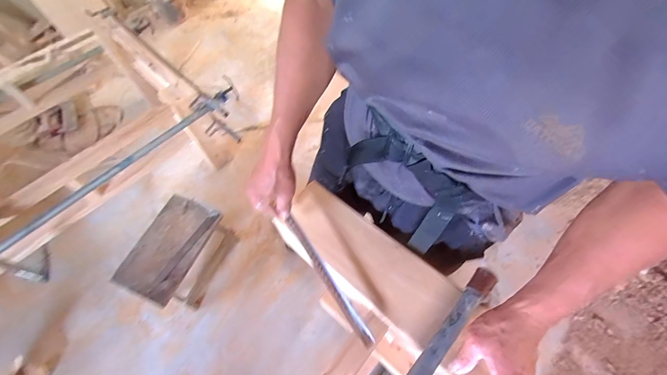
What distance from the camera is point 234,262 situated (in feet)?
4.211

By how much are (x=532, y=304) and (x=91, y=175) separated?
1274 millimetres

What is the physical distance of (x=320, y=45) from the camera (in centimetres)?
40.6

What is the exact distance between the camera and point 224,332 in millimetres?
1162

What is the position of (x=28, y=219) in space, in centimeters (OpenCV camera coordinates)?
(-96.3, 10.1, 94.8)

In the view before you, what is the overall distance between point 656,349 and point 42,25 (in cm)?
336.1

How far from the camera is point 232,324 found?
117.6 cm

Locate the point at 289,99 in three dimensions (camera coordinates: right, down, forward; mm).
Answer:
(-64, -127, 435)

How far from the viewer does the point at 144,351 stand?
112.1 centimetres

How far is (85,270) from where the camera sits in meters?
1.182

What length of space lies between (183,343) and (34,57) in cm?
125.2

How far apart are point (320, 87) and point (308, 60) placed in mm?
49

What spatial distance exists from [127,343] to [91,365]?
0.138 metres

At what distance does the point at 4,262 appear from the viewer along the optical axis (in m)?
0.937

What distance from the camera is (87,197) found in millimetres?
1064

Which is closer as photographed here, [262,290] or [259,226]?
[262,290]

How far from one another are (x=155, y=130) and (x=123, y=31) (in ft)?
1.548

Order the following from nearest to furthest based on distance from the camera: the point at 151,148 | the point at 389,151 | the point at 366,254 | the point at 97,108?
the point at 389,151, the point at 366,254, the point at 151,148, the point at 97,108

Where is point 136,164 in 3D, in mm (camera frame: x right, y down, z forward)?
(-744, -88, 1135)

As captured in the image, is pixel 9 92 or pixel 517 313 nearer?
pixel 517 313

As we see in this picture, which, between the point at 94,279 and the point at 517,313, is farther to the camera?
the point at 94,279

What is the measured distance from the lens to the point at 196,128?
1223 millimetres

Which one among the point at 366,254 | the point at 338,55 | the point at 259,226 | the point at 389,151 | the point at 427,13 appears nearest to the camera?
the point at 427,13
